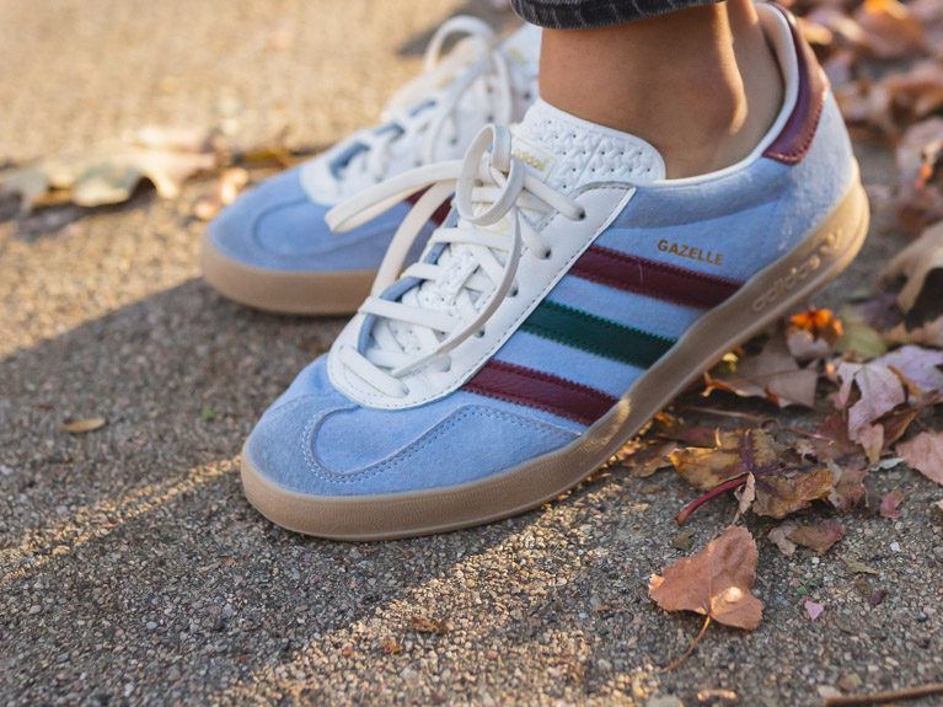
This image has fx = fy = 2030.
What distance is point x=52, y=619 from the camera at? 68.6 centimeters
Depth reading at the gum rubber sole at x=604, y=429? 72.8 centimeters
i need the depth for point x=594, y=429 72.5 centimeters
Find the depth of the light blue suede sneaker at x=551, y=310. 72.3 centimeters
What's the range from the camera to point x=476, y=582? 69.2 centimeters
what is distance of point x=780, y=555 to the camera 69.3 centimeters
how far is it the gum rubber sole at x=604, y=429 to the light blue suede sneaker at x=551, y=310 4.8 centimeters
